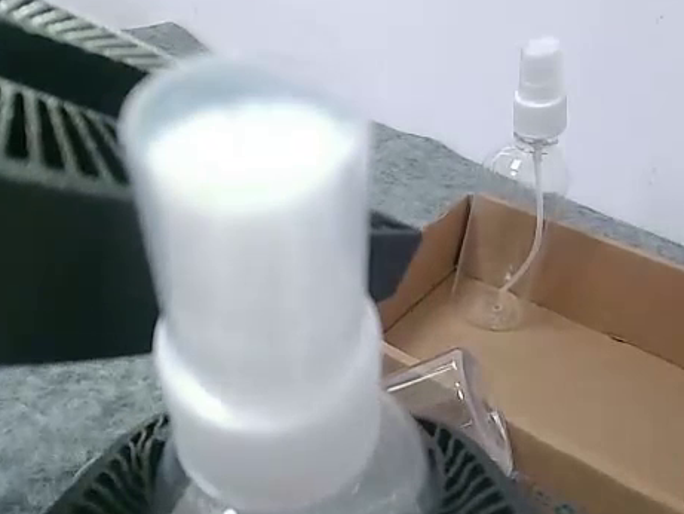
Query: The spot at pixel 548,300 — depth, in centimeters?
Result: Close to 42.8 centimeters.
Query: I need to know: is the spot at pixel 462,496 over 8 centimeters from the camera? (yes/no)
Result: yes
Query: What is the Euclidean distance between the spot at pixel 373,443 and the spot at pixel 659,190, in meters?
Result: About 0.489 meters.
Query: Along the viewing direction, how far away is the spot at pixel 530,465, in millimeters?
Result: Roughly 269 millimeters from the viewpoint.
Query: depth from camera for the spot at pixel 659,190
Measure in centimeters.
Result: 52.4 centimeters from the camera.
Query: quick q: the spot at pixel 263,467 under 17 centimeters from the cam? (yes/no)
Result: yes
